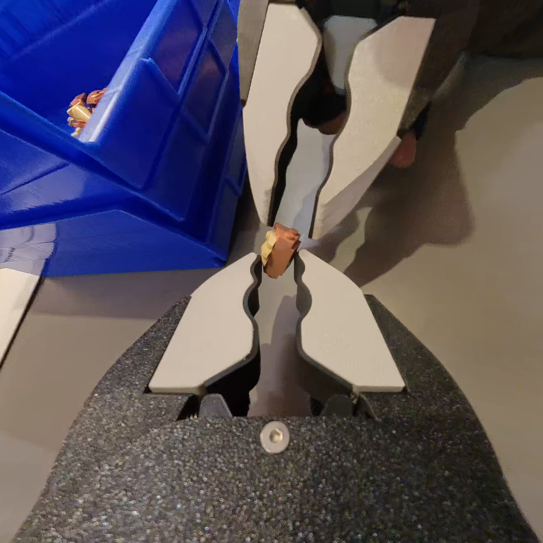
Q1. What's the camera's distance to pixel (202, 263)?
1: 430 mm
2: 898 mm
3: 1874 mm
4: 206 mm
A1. 4

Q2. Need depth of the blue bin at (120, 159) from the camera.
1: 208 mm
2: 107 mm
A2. 2

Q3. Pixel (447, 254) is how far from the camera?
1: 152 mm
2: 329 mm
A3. 1

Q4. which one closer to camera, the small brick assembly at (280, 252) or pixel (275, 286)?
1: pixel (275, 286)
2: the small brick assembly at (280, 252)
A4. 2

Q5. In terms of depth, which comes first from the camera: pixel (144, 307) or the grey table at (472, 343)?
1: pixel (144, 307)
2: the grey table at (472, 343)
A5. 2

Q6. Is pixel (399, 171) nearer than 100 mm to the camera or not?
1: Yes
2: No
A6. 2

